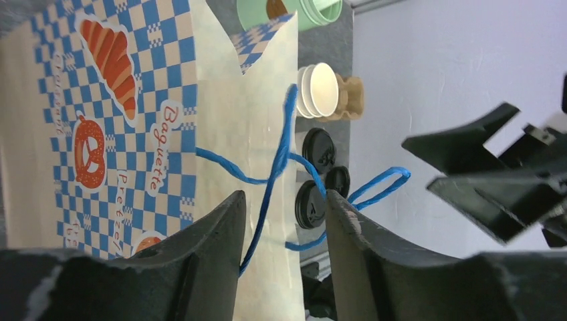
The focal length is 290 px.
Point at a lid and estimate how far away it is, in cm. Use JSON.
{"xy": [309, 202], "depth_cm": 50.8}
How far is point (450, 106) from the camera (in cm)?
74.3
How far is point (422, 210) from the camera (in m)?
0.783
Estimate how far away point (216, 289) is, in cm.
8.7
